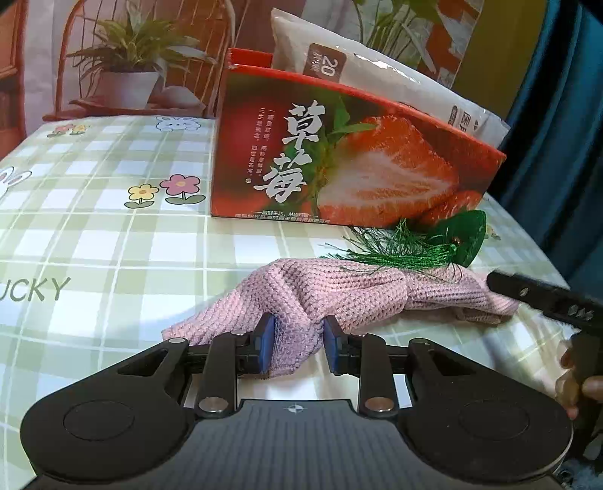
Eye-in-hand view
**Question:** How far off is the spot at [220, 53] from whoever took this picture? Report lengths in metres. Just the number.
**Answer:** 0.440

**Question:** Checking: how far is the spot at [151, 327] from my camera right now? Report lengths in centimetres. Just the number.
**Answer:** 14.9

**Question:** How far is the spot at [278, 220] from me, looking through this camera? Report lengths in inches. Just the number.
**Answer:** 10.0

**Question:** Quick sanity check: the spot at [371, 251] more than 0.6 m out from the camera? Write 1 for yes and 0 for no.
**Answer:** 0

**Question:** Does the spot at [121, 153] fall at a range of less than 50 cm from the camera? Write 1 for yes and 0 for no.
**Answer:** 1

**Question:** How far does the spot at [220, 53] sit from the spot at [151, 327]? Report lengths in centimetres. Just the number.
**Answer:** 53.2

